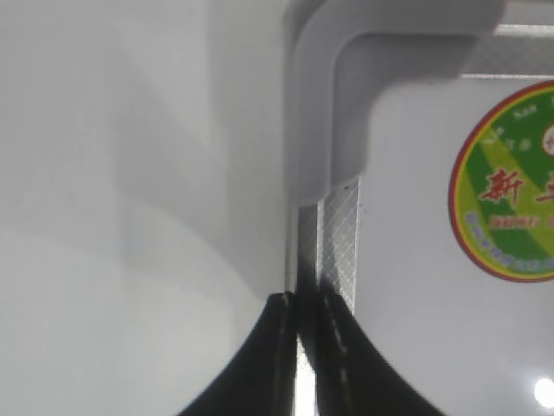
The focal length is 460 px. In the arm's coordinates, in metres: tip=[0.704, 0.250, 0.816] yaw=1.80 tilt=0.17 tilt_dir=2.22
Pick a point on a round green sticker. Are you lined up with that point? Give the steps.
Round green sticker: pixel (521, 200)
Spot straight below the gripper: (302, 324)
Gap right in the picture ≈ 0.059 m
Gap up in the picture ≈ 0.036 m
Picture right, in the arm's axes = (cos(yaw), sin(yaw)) = (cos(1.80), sin(1.80)) = (-0.227, 0.974)
Picture up, in the arm's axes = (-sin(yaw), cos(yaw)) = (-0.974, -0.227)
Move = gap right · picture right + gap up · picture up = 0.059 · (-0.227, 0.974) + 0.036 · (-0.974, -0.227) = (-0.048, 0.049) m
New position = tip + move = (0.704, 0.250) + (-0.048, 0.049) = (0.656, 0.299) m
Distance to move = √((-0.048)² + 0.049²) = 0.069 m
Lined up (within 0.02 m)? 0.069 ≥ 0.02, so no
